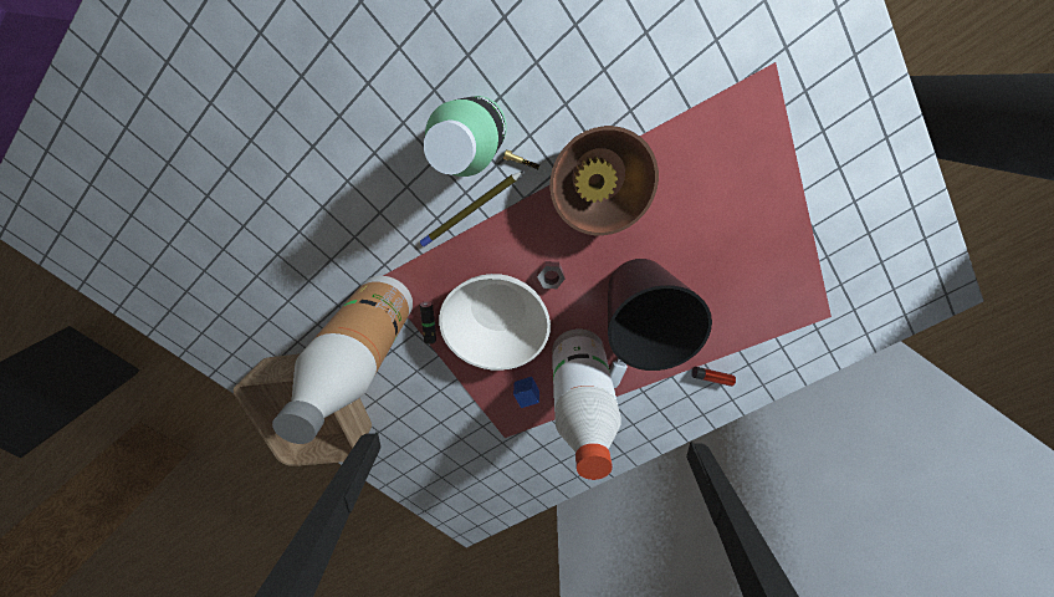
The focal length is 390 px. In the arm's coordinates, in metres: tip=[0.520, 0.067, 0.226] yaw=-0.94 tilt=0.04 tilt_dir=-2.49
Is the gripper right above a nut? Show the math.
Nut: at (551, 281)
Going straight down, the gripper lands at: (537, 194)
Gap right in the image ≈ 0.017 m
Gap up in the image ≈ -0.093 m
Image right, in the arm's axes = (cos(yaw), sin(yaw)) = (cos(-0.94), sin(-0.94)) = (0.590, -0.808)
Image up, in the arm's axes = (-sin(yaw), cos(yaw)) = (0.808, 0.590)
Move = gap right × image right + gap up × image up = 0.017 × (0.590, -0.808) + (-0.093) × (0.808, 0.590) = (-0.065, -0.069) m
Target = tip + move = (0.520, 0.067) + (-0.065, -0.069) = (0.455, -0.002) m
Distance to move = √((-0.065)² + (-0.069)²) = 0.095 m
Lined up (within 0.02 m)? 0.095 ≥ 0.02, so no
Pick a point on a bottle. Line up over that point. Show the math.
Bottle: at (458, 141)
Going straight down, the gripper lands at: (537, 194)
Gap right in the image ≈ -0.048 m
Gap up in the image ≈ 0.065 m
Image right, in the arm's axes = (cos(yaw), sin(yaw)) = (cos(-0.94), sin(-0.94)) = (0.590, -0.808)
Image up, in the arm's axes = (-sin(yaw), cos(yaw)) = (0.808, 0.590)
Move = gap right × image right + gap up × image up = -0.048 × (0.590, -0.808) + 0.065 × (0.808, 0.590) = (0.024, 0.077) m
Target = tip + move = (0.520, 0.067) + (0.024, 0.077) = (0.544, 0.144) m
Distance to move = √(0.024² + 0.077²) = 0.081 m
Lined up already (within 0.02 m)? 0.081 ≥ 0.02, so no
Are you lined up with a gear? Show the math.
Gear: at (598, 187)
Going straight down, the gripper lands at: (537, 194)
Gap right in the image ≈ 0.055 m
Gap up in the image ≈ 0.012 m
Image right, in the arm's axes = (cos(yaw), sin(yaw)) = (cos(-0.94), sin(-0.94)) = (0.590, -0.808)
Image up, in the arm's axes = (-sin(yaw), cos(yaw)) = (0.808, 0.590)
Move = gap right × image right + gap up × image up = 0.055 × (0.590, -0.808) + 0.012 × (0.808, 0.590) = (0.042, -0.037) m
Target = tip + move = (0.520, 0.067) + (0.042, -0.037) = (0.562, 0.030) m
Distance to move = √(0.042² + (-0.037)²) = 0.056 m
Lined up (within 0.02 m)? 0.056 ≥ 0.02, so no
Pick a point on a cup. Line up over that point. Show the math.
Cup: at (654, 317)
Going straight down, the gripper lands at: (537, 194)
Gap right in the image ≈ 0.128 m
Gap up in the image ≈ -0.125 m
Image right, in the arm's axes = (cos(yaw), sin(yaw)) = (cos(-0.94), sin(-0.94)) = (0.590, -0.808)
Image up, in the arm's axes = (-sin(yaw), cos(yaw)) = (0.808, 0.590)
Move = gap right × image right + gap up × image up = 0.128 × (0.590, -0.808) + (-0.125) × (0.808, 0.590) = (-0.025, -0.177) m
Target = tip + move = (0.520, 0.067) + (-0.025, -0.177) = (0.495, -0.110) m
Distance to move = √((-0.025)² + (-0.177)²) = 0.179 m
Lined up already (within 0.02 m)? 0.179 ≥ 0.02, so no
